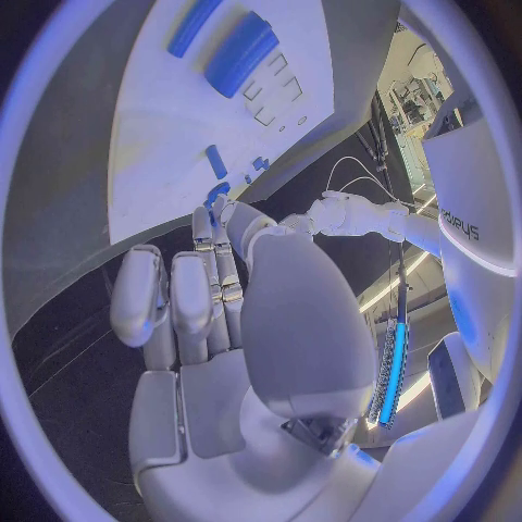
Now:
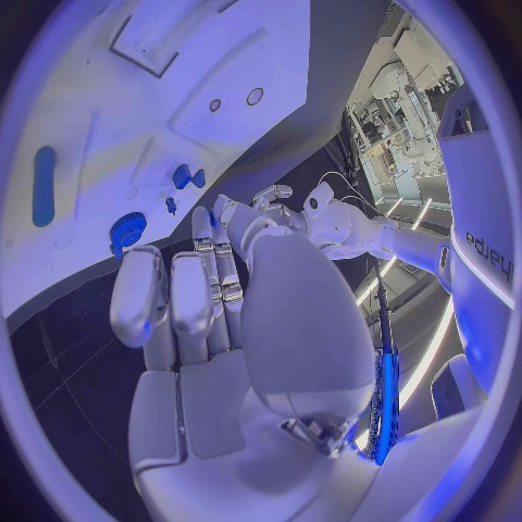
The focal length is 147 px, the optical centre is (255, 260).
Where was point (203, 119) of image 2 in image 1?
[274, 134]
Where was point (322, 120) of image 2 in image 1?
[350, 116]
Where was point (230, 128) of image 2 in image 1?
[286, 136]
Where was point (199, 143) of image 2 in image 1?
[269, 144]
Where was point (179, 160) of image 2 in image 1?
[258, 153]
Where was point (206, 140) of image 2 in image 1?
[273, 143]
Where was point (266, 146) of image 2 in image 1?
[307, 139]
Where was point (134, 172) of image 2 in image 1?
[235, 159]
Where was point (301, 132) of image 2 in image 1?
[333, 127]
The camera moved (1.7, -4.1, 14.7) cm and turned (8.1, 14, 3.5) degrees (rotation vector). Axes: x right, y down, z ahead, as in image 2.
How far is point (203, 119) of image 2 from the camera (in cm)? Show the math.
Same point in image 1: (274, 134)
Lens distortion: too large to triangulate
Depth by eye ~ 12.0 cm
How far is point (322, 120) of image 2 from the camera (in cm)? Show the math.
Same point in image 1: (350, 116)
Lens distortion: too large to triangulate
Depth by eye ~ 28.9 cm
